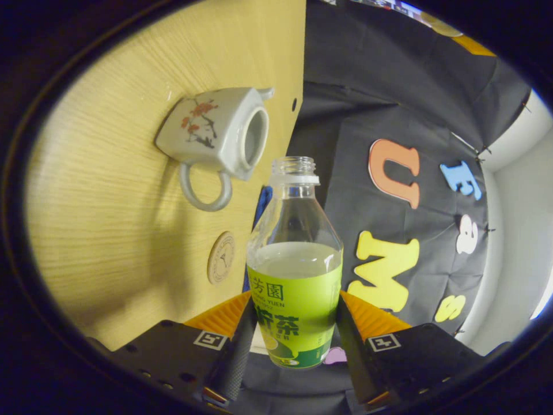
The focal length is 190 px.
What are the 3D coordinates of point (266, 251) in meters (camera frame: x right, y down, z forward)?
(-0.006, 0.029, 0.104)

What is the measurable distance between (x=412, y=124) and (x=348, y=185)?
0.666m

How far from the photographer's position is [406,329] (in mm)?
58

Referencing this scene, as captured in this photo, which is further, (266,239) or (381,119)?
(381,119)

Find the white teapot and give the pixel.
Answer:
[218,135]

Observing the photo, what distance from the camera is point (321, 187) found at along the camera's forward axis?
2.236 feet

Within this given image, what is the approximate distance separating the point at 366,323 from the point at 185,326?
0.342ft

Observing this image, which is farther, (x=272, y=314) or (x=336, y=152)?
(x=336, y=152)

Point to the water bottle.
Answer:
(295,271)

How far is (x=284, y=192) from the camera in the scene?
0.114m

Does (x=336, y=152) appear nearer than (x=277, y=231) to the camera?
No

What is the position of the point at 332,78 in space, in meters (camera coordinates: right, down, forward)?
(0.264, -0.780, 0.714)

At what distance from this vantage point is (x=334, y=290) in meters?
0.103

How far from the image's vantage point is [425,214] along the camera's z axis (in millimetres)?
645

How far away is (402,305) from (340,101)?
1154 millimetres

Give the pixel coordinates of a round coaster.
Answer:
(220, 257)

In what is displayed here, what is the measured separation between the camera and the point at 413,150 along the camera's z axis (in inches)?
28.63

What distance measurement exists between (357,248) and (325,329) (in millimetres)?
584

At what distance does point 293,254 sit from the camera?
99 mm

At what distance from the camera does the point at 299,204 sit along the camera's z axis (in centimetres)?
11.1
